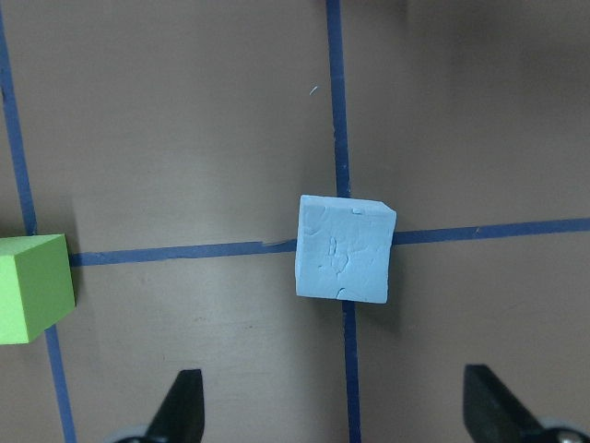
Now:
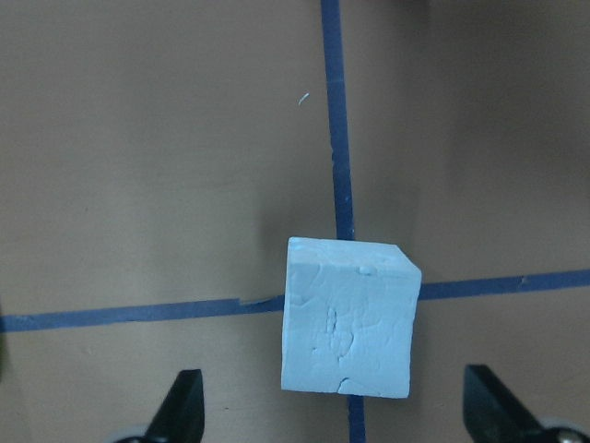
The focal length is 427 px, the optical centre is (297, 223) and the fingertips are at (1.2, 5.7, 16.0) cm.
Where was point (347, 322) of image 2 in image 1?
[343, 247]
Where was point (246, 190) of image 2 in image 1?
[269, 159]
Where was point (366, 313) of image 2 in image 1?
[357, 241]
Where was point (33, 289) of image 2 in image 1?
[105, 232]
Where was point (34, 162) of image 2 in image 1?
[111, 136]
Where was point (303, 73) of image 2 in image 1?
[313, 71]
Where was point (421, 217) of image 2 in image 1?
[401, 181]
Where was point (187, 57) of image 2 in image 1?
[227, 59]
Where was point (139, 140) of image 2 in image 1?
[190, 120]
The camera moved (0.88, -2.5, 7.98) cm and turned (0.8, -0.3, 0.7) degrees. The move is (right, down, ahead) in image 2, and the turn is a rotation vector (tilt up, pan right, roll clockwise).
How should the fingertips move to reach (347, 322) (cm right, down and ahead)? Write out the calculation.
Match in image 1: (343, 247)
Lens distortion: small
Corrected for the turn = (343, 247) rotated by (-0.8, 0.3, -0.7) degrees = (346, 252)
Disparity in y = 252 - 322 = -70 px
Pixels from centre = 252 - 223 = 29 px
Depth = (focal length * move down - pixels from centre * move ahead) / disparity = (427 * (-2.5) - 29 * 7.98) / (-70) = (-1067.5 - 231.42) / (-70) = -1298.92 / (-70) = 18.6 cm
Right of the camera = (x - centre x) * depth / focal length = (347 - 297) * 18.6 / 427 = 2.2 cm
Down from the camera = (y - centre y) * depth / focal length = (322 - 223) * 18.6 / 427 = 4.3 cm
Offset = (right, down, depth) - fingertips = (2.2, 4.3, 18.6) - (1.2, 5.7, 16.0) = (1.0, -1.4, 2.6) cm
Is that point where the fingertips would close? no
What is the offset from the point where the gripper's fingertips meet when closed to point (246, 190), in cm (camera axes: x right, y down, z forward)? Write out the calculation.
Match in image 1: (269, 159)
Lens distortion: small
Corrected for the turn = (269, 159) rotated by (-0.8, 0.3, -0.7) degrees = (271, 165)
Disparity in x = 271 - 246 = 25 px
Pixels from centre = 271 - 297 = -26 px
Depth = (focal length * move right - pixels from centre * move ahead) / disparity = (427 * 0.88 - (-26) * 7.98) / 25 = (375.76 - (-207.48)) / 25 = 583.24 / 25 = 23.3 cm
Right of the camera = (x - centre x) * depth / focal length = (246 - 297) * 23.3 / 427 = -2.8 cm
Down from the camera = (y - centre y) * depth / focal length = (190 - 223) * 23.3 / 427 = -1.8 cm
Offset = (right, down, depth) - fingertips = (-2.8, -1.8, 23.3) - (1.2, 5.7, 16.0) = (-4.0, -7.5, 7.3) cm
Is that point where the fingertips would close? no
